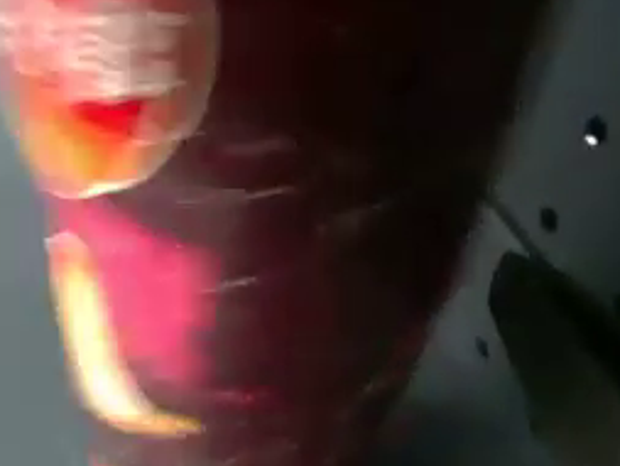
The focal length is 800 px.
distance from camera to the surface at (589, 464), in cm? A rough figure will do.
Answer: 11 cm
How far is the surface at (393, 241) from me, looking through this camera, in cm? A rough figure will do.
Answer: 10 cm
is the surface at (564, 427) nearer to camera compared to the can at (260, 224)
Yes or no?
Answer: no
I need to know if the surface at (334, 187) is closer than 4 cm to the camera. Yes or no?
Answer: no
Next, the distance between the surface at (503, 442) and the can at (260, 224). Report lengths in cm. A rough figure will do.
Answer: 18 cm
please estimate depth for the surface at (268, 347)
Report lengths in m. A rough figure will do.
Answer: 0.10 m
